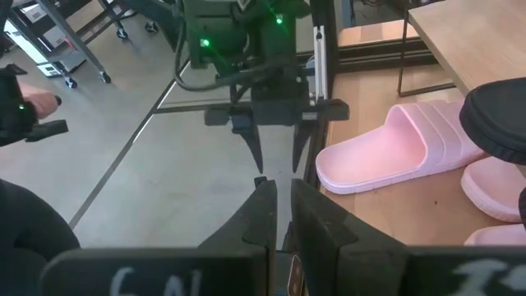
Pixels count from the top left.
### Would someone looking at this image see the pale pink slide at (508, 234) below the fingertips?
yes

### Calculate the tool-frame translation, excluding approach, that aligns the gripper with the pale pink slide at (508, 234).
right by 24.1 centimeters, then down by 12.3 centimeters

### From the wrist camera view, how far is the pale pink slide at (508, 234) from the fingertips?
about 29.8 centimeters

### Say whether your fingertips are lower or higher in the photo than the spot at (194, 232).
higher

